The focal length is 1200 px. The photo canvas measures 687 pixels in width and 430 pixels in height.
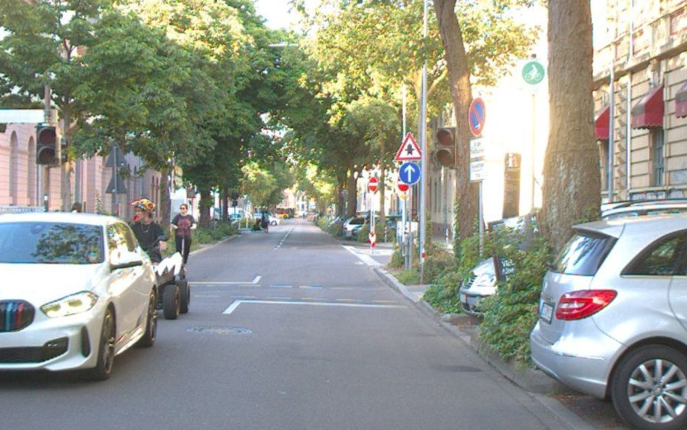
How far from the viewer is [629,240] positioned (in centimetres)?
900

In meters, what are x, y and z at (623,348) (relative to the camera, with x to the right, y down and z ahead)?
(2.04, 0.92, 8.80)

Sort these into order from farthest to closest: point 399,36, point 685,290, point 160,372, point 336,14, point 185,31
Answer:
1. point 185,31
2. point 336,14
3. point 399,36
4. point 160,372
5. point 685,290

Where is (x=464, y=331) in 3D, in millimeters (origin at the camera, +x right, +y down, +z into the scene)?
(1677, 1533, 16697)

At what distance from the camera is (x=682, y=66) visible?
2769cm

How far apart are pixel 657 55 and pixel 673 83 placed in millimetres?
924

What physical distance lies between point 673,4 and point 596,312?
21.3 m

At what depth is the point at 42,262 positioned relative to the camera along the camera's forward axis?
37.6 ft

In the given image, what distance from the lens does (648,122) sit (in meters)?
28.9

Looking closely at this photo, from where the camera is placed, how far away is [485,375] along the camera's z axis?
39.2 ft

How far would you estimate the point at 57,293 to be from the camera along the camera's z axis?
1050 centimetres

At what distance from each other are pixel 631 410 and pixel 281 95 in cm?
5947

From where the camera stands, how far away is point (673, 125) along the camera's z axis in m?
28.3

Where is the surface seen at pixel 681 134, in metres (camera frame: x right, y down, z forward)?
(7.76, -1.78, 27.68)

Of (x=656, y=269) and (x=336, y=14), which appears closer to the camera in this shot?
(x=656, y=269)

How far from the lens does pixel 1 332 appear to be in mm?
10275

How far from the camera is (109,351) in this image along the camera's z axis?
10853 mm

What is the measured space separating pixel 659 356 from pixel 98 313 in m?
4.81

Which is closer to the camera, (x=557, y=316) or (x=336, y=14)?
(x=557, y=316)

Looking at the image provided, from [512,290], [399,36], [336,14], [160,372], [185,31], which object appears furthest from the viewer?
[185,31]

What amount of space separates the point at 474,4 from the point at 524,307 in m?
25.5

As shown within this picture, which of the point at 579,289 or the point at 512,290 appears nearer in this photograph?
the point at 579,289

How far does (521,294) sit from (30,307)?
5.08 metres
